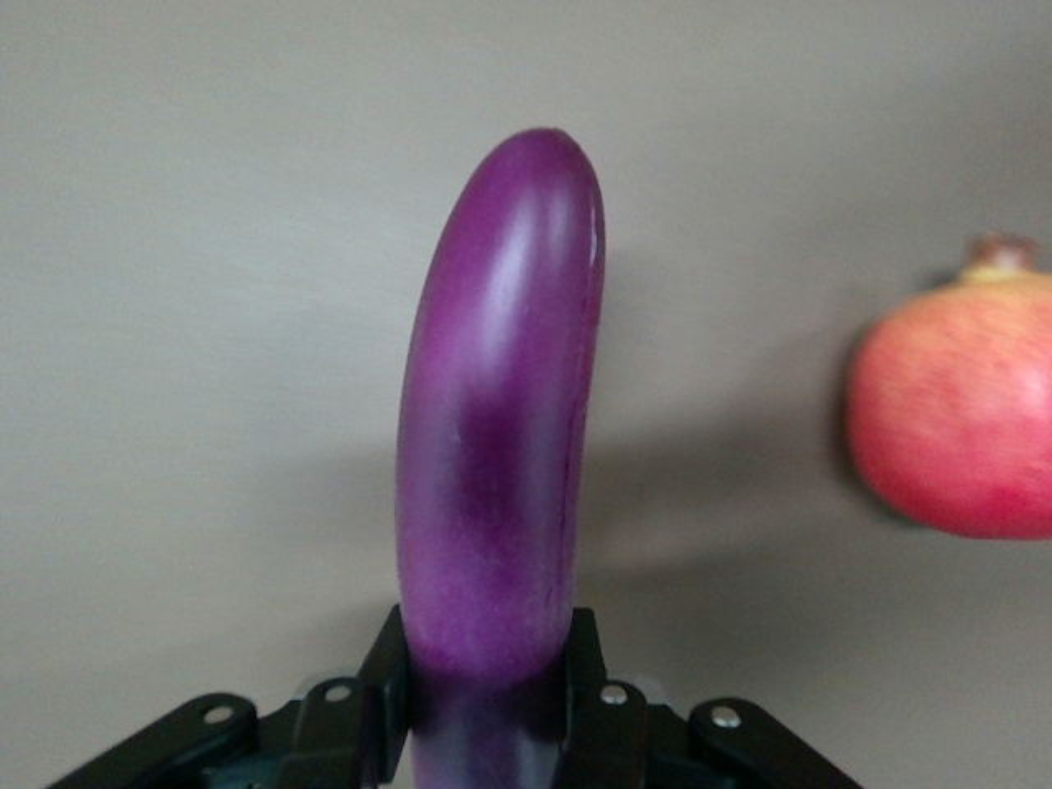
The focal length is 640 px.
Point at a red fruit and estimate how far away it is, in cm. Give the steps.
Pixel: (950, 373)
Endpoints: (949, 285), (949, 531)
Apparent size = 531 - 285 = 246 px
Physical size ≈ 7.1 cm
Distance = focal length · physical size / apparent size = 640 · 7.1 / 246 = 18.5 cm
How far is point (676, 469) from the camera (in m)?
0.216
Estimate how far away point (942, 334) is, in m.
0.172
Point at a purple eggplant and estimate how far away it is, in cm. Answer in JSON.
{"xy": [502, 349], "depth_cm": 11.1}
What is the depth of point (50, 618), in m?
0.208
